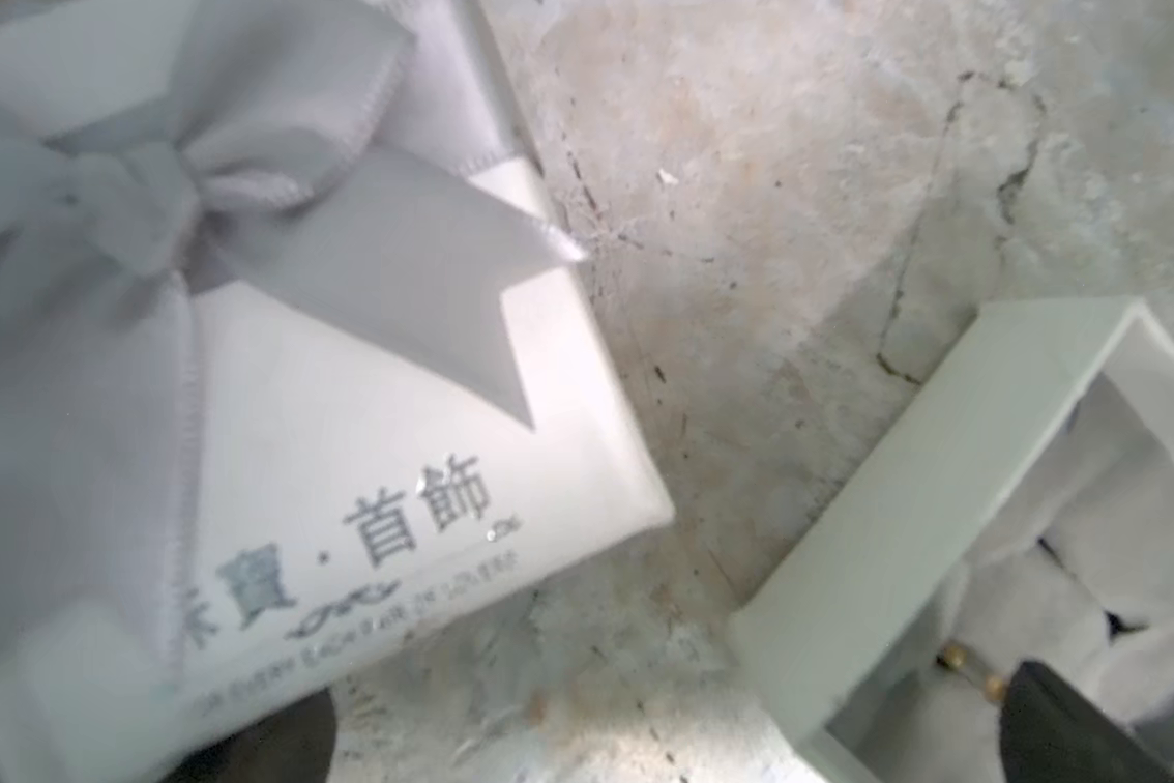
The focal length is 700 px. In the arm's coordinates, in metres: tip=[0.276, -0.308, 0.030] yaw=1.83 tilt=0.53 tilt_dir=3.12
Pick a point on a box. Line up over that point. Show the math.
Box: pixel (1068, 521)
Where the gripper would land: (647, 616)
Offset right in the picture ≈ 0.067 m
Offset up in the picture ≈ 0.015 m
Picture right, in the arm's axes = (cos(yaw), sin(yaw)) = (cos(1.83), sin(1.83)) = (-0.256, 0.967)
Picture up, in the arm's axes = (-sin(yaw), cos(yaw)) = (-0.967, -0.256)
Move = offset right · picture right + offset up · picture up = 0.067 · (-0.256, 0.967) + 0.015 · (-0.967, -0.256) = (-0.032, 0.061) m
Goal = tip + move = (0.276, -0.308) + (-0.032, 0.061) = (0.244, -0.247) m
Distance to move = √((-0.032)² + 0.061²) = 0.069 m
Lined up to begin with (within 0.02 m)? 0.069 ≥ 0.02, so no
